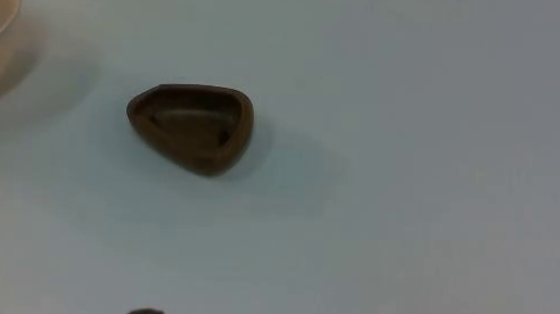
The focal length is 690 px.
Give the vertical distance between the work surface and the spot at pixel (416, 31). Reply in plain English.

Its height is 0.000 m.

